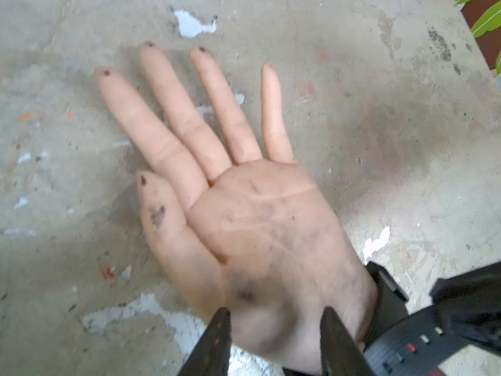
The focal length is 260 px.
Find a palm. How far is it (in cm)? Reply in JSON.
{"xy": [249, 243], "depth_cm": 11.8}
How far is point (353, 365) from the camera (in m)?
0.068
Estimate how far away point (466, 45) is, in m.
0.461
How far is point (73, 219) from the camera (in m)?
0.126
